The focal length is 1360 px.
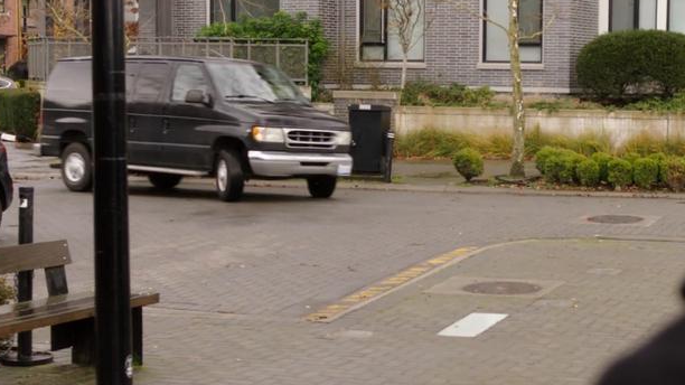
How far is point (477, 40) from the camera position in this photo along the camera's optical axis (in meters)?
30.6

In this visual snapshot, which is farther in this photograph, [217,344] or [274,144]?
[274,144]

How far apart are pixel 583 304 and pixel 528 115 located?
17064mm

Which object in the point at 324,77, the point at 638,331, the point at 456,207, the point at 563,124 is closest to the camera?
the point at 638,331

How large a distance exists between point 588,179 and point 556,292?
32.0 feet

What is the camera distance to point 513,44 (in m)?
22.6

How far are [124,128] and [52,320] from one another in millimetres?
2921

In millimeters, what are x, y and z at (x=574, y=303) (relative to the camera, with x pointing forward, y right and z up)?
(10505, 1803, -866)

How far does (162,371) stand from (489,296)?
3311 millimetres

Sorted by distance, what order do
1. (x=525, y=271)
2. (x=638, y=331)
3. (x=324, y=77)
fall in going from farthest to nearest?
(x=324, y=77) → (x=525, y=271) → (x=638, y=331)

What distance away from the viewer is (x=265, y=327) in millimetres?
10023

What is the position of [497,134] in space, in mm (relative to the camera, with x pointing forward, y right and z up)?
(27147, 3110, 1156)

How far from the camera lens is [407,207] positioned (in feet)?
60.0

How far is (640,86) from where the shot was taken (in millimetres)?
28430

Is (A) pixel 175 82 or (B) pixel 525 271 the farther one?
(A) pixel 175 82

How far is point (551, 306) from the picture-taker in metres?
10.5

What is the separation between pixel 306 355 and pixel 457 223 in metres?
7.60

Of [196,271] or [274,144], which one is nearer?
[196,271]

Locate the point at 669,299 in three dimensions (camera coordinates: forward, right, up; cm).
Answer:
(1074, 261, -85)

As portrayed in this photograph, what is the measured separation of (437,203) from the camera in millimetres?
18983

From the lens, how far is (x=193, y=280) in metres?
12.4

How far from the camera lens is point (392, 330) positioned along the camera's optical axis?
31.8 ft

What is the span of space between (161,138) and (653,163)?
7.22 meters
